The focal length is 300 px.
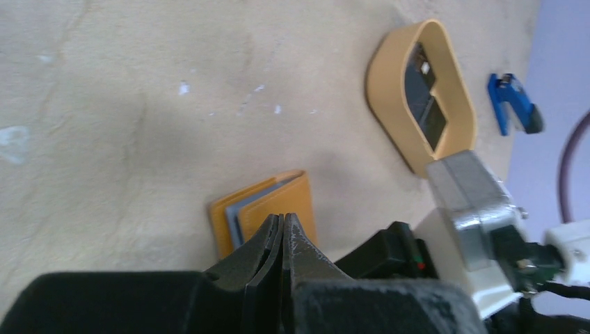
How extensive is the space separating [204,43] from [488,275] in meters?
0.198

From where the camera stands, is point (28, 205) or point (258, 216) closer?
point (28, 205)

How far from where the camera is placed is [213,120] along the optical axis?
19.4 centimetres

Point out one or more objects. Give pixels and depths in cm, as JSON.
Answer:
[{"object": "wallet", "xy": [292, 200], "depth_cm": 22.5}]

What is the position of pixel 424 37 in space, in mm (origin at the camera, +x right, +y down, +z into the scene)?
(125, -133, 298)

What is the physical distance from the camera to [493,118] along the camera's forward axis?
538mm

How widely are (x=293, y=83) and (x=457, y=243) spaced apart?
6.30 inches

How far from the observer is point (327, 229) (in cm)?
28.0

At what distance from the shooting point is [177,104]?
0.584ft

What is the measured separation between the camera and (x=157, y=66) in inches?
6.62

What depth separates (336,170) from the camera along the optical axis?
0.278 metres

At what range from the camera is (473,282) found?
0.135 metres

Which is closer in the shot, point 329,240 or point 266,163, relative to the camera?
point 266,163

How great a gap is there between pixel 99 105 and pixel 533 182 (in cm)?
75.2

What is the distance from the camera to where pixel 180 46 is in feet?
0.574

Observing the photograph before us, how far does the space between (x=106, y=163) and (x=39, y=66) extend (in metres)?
0.052

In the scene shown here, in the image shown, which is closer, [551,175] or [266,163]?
[266,163]

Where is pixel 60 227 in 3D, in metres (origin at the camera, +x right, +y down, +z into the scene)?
(-0.120, 0.029, 0.149)
